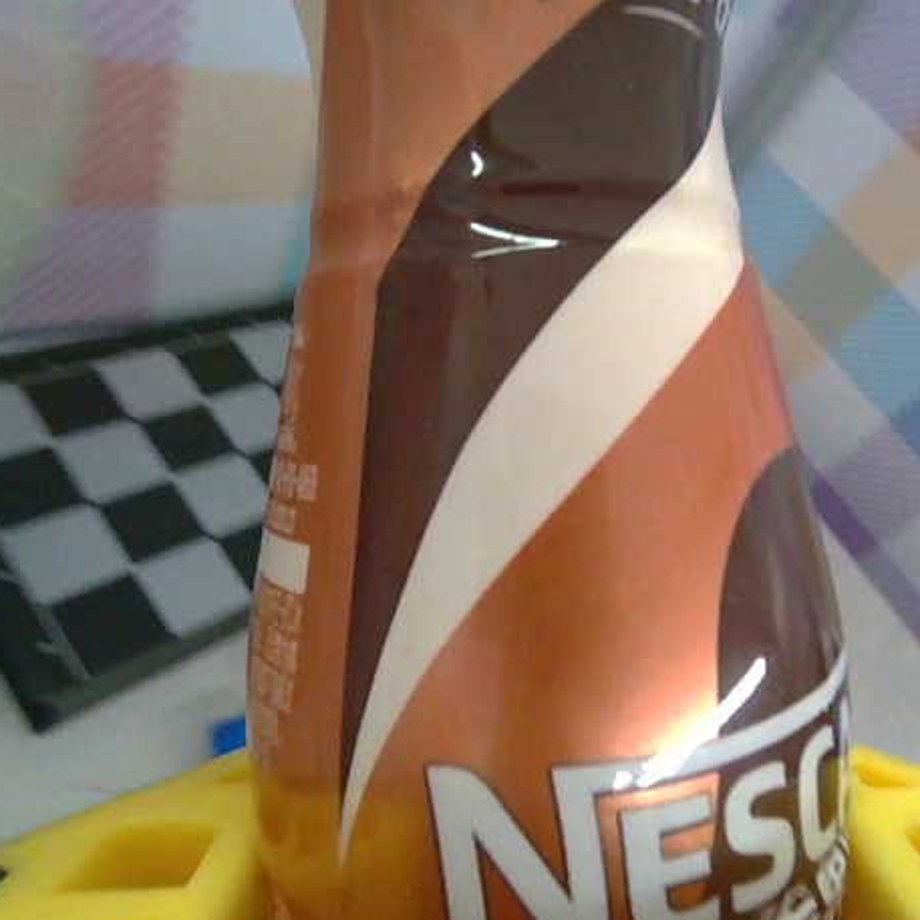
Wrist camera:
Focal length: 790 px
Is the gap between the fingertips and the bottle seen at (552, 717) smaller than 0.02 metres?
no
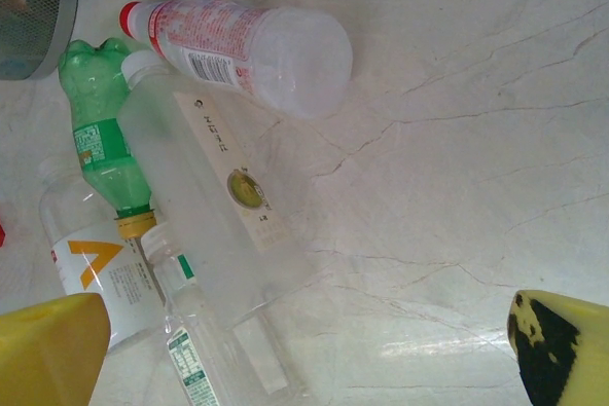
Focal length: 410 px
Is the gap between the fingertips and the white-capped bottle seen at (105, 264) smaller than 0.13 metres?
no
